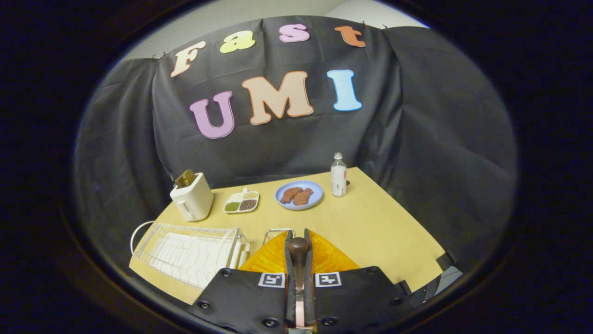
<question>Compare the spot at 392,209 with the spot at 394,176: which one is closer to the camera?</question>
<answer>the spot at 392,209</answer>
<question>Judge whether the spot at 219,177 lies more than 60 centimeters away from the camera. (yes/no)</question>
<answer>yes</answer>
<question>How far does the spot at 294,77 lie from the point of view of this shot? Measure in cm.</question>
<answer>67.2 centimeters</answer>
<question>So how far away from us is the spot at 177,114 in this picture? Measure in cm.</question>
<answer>67.5 centimeters</answer>
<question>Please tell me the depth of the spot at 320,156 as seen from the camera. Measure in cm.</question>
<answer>88.3 centimeters</answer>
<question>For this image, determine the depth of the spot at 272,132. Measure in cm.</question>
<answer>81.1 centimeters</answer>
